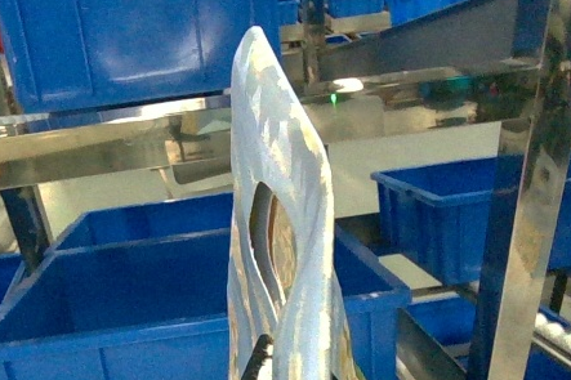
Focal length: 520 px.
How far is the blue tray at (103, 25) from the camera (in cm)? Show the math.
Actual span ≈ 31.8 cm
Endpoints: (3, 37), (275, 5)
Span in pixels = sqrt((275 - 3)^2 + (37 - 5)^2) = 274 px
Distance from the camera = focal length * actual span / span in pixels = 520 * 31.8 / 274 = 60.4 cm
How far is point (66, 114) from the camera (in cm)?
63.3
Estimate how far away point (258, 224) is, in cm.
12.4
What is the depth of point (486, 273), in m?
0.47
